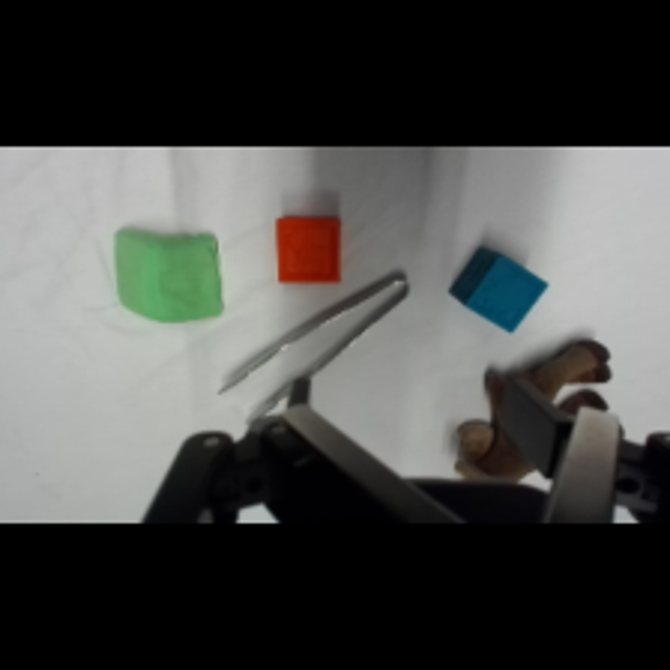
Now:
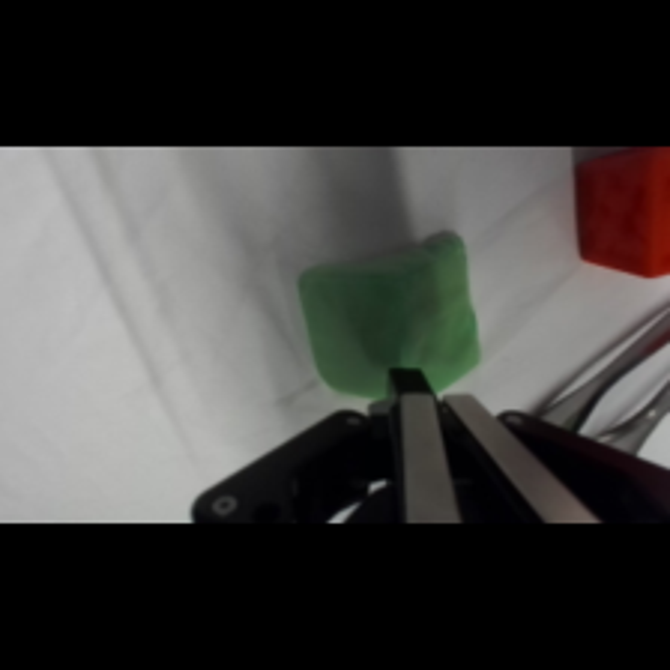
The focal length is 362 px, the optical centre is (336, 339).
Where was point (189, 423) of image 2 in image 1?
[29, 308]
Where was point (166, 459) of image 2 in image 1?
[7, 329]
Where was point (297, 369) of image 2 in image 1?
[108, 291]
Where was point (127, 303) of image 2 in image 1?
[1, 218]
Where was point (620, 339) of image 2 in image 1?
[304, 324]
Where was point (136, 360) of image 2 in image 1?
[0, 256]
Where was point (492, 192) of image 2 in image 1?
[234, 219]
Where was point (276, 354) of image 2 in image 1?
[96, 277]
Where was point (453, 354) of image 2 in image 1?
[191, 301]
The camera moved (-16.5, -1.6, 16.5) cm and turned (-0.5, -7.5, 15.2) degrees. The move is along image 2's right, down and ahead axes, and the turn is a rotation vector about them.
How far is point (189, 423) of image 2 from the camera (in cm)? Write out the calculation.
Same point in image 1: (29, 308)
Lens distortion: small
Without the rotation = (29, 308) rotated by (0.5, 7.5, -15.2) degrees = (104, 376)
Disparity in x = 104 - 189 = -85 px
Pixels from centre = 104 - 336 = -232 px
Depth = (focal length · move right - pixels from centre · move ahead) / disparity = (362 · (-16.5) - (-232) · 16.5) / (-85) = (-5973 - (-3828)) / (-85) = -2145 / (-85) = 25.2 cm
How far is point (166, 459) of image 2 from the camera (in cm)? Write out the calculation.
Same point in image 1: (7, 329)
Lens distortion: small
Without the rotation = (7, 329) rotated by (0.5, 7.5, -15.2) degrees = (92, 399)
Disparity in x = 92 - 166 = -74 px
Pixels from centre = 92 - 336 = -244 px
Depth = (focal length · move right - pixels from centre · move ahead) / disparity = (362 · (-16.5) - (-244) · 16.5) / (-74) = (-5973 - (-4026)) / (-74) = -1947 / (-74) = 26.3 cm
